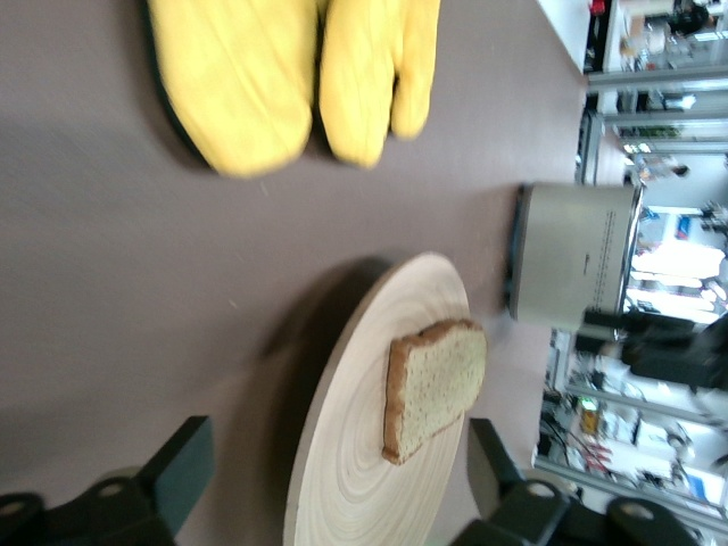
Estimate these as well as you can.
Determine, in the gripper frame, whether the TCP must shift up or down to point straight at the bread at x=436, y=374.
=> down
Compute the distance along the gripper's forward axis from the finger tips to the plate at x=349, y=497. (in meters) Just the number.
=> 0.161
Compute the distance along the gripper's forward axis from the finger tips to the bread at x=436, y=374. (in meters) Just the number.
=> 0.230
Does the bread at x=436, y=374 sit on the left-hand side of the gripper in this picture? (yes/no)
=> no
